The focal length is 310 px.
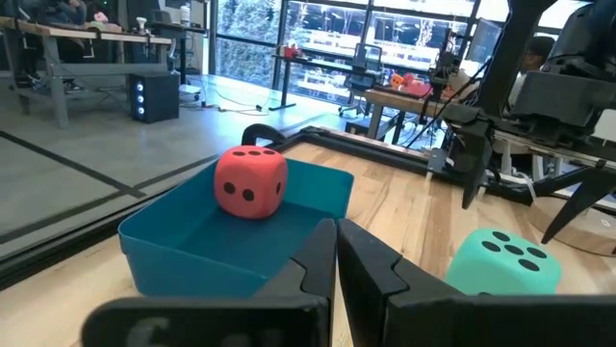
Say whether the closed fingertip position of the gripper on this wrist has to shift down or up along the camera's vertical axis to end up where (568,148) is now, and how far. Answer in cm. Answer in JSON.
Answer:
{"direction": "up", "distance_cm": 4.3}

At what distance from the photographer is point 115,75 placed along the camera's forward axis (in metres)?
3.141

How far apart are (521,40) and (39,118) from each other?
152.45 inches

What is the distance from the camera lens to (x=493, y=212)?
1.861 feet

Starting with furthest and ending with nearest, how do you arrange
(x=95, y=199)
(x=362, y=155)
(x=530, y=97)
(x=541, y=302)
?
1. (x=95, y=199)
2. (x=362, y=155)
3. (x=530, y=97)
4. (x=541, y=302)

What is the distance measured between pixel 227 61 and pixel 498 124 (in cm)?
520.4

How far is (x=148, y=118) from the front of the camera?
10.924ft

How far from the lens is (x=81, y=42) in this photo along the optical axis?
2.921m

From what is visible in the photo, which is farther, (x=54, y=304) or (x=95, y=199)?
(x=95, y=199)

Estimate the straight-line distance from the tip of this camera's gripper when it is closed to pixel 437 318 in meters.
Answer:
0.068

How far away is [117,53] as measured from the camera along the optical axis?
324.0cm

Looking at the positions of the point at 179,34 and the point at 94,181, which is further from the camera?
the point at 179,34

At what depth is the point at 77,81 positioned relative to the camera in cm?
318.9

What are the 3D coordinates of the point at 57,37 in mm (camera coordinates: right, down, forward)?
(-2171, -1195, 2650)

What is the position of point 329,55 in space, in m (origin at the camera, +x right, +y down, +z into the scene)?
(0.278, -1.707, 4.397)

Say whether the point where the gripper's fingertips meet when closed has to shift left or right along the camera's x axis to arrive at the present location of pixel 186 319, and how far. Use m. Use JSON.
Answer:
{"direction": "left", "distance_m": 0.024}

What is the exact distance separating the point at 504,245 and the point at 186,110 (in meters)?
4.236

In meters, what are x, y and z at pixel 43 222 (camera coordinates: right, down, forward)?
(-1.407, 0.242, 1.630)

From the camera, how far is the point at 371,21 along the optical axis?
4073mm

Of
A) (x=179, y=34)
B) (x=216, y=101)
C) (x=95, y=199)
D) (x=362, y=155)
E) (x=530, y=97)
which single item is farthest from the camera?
(x=216, y=101)

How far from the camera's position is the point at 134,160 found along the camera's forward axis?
2.480 m

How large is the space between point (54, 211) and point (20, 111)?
2139 mm

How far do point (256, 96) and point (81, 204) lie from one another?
3360mm

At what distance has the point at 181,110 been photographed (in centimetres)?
399.4

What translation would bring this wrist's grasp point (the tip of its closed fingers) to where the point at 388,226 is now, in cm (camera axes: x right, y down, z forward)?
(10.7, 5.5, 35.8)

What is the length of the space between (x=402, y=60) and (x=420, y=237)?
4.077m
